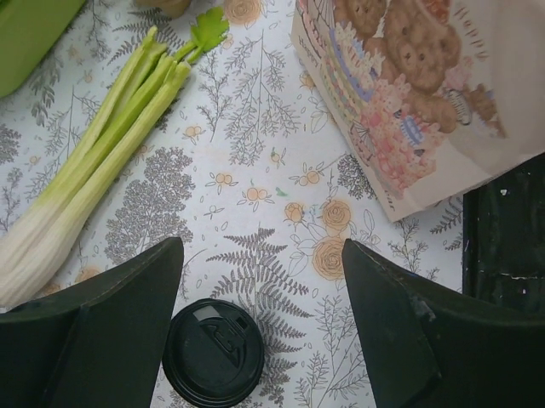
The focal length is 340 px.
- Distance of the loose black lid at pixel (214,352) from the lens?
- 295 mm
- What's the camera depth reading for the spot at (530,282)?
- 289 mm
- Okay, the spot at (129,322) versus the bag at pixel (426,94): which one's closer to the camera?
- the spot at (129,322)
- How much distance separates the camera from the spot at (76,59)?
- 376 mm
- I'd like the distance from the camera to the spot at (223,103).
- 348 mm
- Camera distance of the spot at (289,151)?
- 331 mm
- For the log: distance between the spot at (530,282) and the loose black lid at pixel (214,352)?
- 285 mm
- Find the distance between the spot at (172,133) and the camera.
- 348 mm
